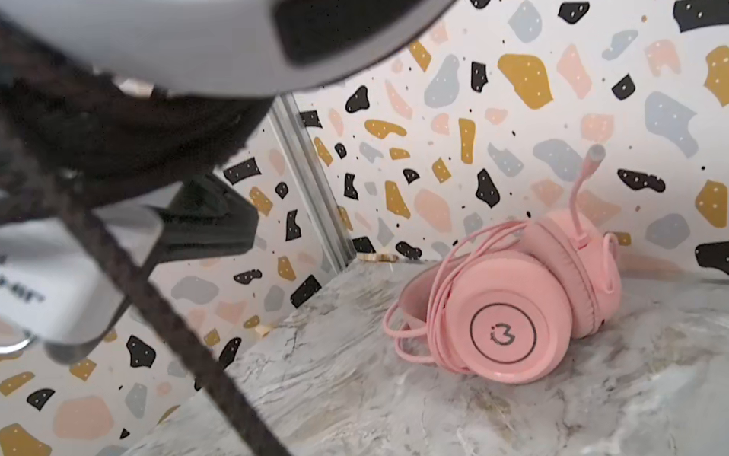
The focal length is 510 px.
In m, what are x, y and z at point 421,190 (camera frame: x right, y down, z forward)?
(0.076, -0.040, 0.674)

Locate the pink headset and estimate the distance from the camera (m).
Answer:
[509, 324], 0.380 m

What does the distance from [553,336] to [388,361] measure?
0.619 ft

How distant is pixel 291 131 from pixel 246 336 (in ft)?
0.927

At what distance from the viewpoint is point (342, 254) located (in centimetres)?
82.1

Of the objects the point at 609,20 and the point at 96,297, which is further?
the point at 609,20

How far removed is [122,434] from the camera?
62.1cm

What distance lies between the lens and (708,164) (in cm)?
43.1

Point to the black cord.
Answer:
(226, 396)

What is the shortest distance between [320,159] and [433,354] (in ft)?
1.402

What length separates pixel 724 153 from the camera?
1.379 feet

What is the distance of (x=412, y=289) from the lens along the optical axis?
52.5 cm

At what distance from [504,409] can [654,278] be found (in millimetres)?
204

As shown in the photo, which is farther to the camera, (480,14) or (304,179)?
(304,179)

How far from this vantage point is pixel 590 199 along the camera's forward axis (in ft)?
1.698

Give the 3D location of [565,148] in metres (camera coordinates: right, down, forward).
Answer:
(0.201, -0.071, 0.515)

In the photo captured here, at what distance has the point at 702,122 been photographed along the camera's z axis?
1.390 feet

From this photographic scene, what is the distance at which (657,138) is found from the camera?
452 millimetres

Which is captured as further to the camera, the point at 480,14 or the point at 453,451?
the point at 480,14
